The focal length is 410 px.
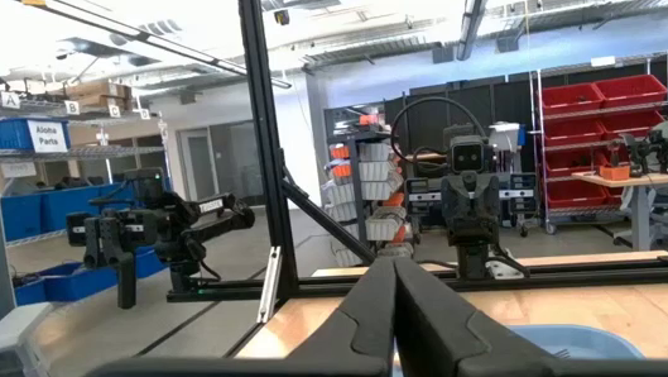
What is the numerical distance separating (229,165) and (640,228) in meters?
4.051

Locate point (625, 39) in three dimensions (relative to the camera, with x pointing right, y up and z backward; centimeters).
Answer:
(310.0, 157.6, -423.0)

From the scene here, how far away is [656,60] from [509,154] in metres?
1.534

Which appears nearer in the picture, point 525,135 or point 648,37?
point 525,135

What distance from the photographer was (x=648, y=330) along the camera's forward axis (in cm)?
49.6

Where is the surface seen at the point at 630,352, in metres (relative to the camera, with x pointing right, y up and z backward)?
(0.280, -0.154, -0.365)

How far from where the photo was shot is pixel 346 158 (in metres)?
2.661

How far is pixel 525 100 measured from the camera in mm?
3595

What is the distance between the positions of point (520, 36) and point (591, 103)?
143.7 cm

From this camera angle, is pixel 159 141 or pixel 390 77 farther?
pixel 390 77

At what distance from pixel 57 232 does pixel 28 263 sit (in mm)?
376

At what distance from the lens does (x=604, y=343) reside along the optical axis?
443 mm

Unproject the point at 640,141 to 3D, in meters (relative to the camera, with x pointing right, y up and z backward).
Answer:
(1.794, 0.277, -2.305)

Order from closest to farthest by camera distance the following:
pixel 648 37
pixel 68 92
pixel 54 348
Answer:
pixel 54 348
pixel 68 92
pixel 648 37

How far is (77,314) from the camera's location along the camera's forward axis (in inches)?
119.67

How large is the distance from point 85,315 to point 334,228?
3.114 metres

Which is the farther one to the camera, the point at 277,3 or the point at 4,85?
the point at 277,3

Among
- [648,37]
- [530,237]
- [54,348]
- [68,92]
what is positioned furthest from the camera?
[648,37]

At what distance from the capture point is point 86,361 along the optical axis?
244.1 cm

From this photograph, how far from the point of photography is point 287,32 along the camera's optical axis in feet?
14.445

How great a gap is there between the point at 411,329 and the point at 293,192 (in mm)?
694

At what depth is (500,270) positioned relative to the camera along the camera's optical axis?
0.729 m

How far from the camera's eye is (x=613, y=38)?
13.976 ft
